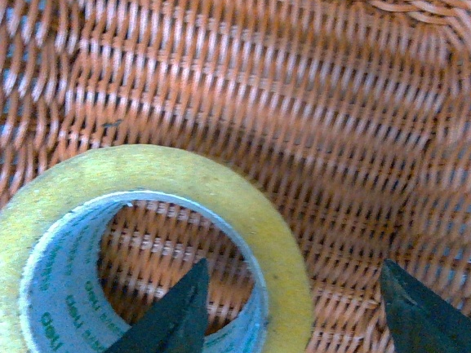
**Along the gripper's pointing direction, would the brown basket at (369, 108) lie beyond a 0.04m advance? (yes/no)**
yes

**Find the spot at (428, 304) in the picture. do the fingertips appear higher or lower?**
higher

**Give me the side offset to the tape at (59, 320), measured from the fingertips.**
left by 0.079m

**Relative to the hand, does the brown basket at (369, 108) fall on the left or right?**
right

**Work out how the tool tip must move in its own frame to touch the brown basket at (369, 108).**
right by 0.042m; up by 0.028m; forward by 0.075m

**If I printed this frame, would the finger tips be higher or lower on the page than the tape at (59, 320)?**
higher

